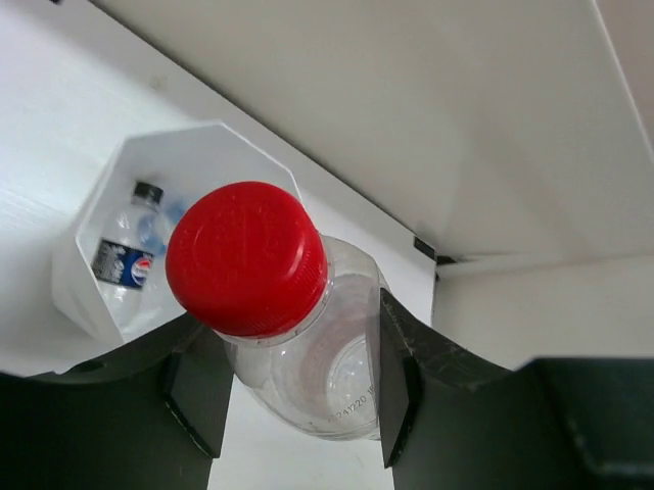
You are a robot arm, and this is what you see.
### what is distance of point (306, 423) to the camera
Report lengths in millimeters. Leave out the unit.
138

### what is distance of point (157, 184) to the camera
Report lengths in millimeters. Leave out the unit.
402

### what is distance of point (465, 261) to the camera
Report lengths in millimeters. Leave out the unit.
1106

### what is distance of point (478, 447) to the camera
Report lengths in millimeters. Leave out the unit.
50

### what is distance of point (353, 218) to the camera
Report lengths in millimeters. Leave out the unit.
906

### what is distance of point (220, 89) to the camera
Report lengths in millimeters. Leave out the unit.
708

